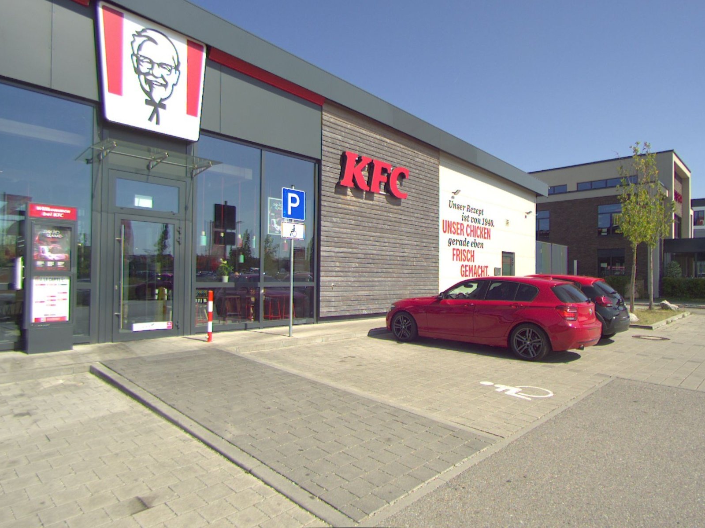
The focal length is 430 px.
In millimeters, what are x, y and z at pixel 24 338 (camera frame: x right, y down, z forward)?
(-4957, 1081, 6595)

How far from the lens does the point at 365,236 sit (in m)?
12.4

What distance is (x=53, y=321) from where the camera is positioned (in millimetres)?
6851

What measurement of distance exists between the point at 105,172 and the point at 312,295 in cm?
535

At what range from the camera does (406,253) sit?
13.8 metres

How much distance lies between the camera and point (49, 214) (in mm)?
6851

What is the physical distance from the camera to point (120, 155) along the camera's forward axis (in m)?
8.02

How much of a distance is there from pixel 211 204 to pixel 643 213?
16.1 meters

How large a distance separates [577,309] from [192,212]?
7477 mm

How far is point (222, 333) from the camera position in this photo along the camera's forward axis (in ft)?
28.0

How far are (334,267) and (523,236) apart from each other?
488 inches

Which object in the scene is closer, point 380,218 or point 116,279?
point 116,279

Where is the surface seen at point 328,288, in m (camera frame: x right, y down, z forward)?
(-0.61, 0.62, 11.42)

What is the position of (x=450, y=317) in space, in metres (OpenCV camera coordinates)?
(1.92, 1.00, 8.47)

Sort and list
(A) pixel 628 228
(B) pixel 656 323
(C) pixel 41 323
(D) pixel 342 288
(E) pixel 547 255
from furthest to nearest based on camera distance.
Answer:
(E) pixel 547 255 > (A) pixel 628 228 > (B) pixel 656 323 > (D) pixel 342 288 > (C) pixel 41 323

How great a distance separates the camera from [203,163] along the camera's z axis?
8.35 metres

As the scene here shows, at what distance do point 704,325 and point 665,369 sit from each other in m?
7.64

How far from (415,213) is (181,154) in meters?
7.78

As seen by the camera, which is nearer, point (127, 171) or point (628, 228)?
point (127, 171)

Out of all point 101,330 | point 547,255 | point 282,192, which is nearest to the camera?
point 101,330

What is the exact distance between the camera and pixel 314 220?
1114 centimetres

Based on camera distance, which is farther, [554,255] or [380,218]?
[554,255]

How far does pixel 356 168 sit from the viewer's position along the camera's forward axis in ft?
39.2
